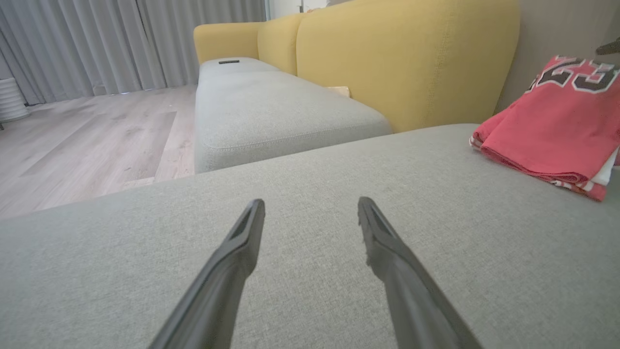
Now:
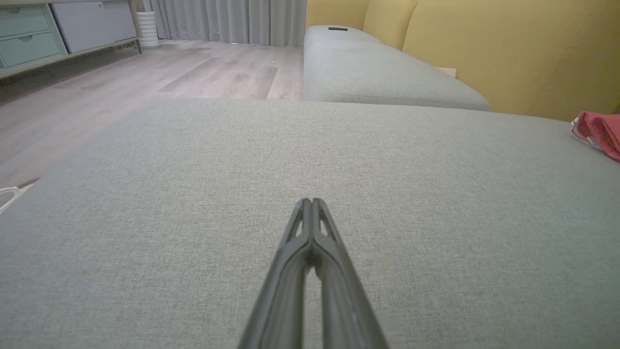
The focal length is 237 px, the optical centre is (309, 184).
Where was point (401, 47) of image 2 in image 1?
[295, 72]
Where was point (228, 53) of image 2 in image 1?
[117, 105]
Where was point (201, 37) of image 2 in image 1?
[83, 93]
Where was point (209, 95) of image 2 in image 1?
[89, 165]
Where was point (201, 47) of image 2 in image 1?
[84, 105]
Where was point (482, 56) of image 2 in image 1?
[367, 71]
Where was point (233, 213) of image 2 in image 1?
out of view
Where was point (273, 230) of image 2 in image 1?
out of view
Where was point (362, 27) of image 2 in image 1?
[257, 54]
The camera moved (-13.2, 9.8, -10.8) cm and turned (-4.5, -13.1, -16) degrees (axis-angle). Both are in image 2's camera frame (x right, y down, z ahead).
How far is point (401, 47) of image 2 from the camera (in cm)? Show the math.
In image 1: (295, 72)
Lens distortion: small
Corrected for the turn = (295, 72) rotated by (4.5, 13.1, 16) degrees = (386, 53)
Parallax in x = 386 - 401 = -15 px
Pixels from centre = 386 - 309 = 77 px
Depth = (focal length · move right - pixels from centre · move ahead) / parallax = (237 · (-13.2) - 77 · (-10.8)) / (-15) = (-3128.4 - (-831.6)) / (-15) = -2296.8 / (-15) = 153.1 cm
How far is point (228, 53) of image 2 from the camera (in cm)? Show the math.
In image 1: (117, 105)
Lens distortion: too large to triangulate
Depth by eye ≈ 271.2 cm
